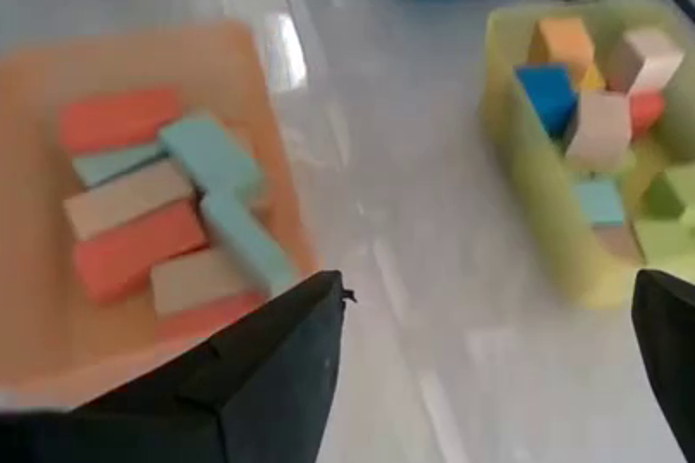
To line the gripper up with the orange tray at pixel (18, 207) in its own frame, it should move 19.9 cm to the left and 3.4 cm down.
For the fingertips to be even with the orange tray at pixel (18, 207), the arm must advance 14.1 cm.
